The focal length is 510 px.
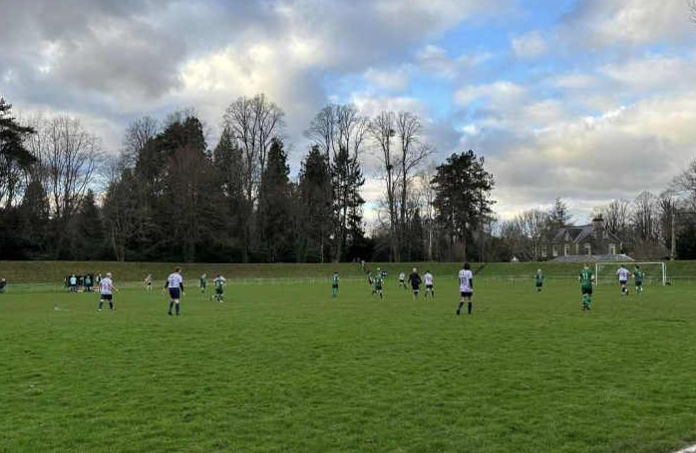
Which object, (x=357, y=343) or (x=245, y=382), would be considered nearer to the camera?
(x=245, y=382)

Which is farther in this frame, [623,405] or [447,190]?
[447,190]

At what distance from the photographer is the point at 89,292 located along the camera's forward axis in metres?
38.6

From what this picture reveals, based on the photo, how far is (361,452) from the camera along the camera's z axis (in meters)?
5.40

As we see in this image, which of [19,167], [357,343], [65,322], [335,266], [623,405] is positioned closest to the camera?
[623,405]

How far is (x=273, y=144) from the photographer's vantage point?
76591mm

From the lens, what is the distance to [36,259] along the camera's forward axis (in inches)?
2236

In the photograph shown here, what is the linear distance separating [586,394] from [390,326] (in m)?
8.04

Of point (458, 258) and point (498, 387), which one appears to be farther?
point (458, 258)

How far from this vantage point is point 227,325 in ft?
52.6

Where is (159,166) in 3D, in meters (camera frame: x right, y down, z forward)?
(-24.43, -7.77, 67.67)

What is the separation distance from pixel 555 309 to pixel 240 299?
16929 mm

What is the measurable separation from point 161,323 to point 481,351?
34.8ft

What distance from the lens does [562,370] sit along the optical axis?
9.14 m

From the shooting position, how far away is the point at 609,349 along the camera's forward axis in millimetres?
11111

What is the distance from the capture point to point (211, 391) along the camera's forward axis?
8.04 meters

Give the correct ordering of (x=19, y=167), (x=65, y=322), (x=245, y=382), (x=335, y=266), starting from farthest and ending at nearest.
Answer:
(x=335, y=266) > (x=19, y=167) > (x=65, y=322) > (x=245, y=382)

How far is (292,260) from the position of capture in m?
73.1

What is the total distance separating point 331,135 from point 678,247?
48830 mm

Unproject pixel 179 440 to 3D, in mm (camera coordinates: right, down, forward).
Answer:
(-1925, 2459, 5874)

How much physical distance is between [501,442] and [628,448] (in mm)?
1357

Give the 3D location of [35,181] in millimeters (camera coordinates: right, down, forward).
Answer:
(-34438, -4953, 58171)

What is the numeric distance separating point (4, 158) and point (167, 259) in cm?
1984
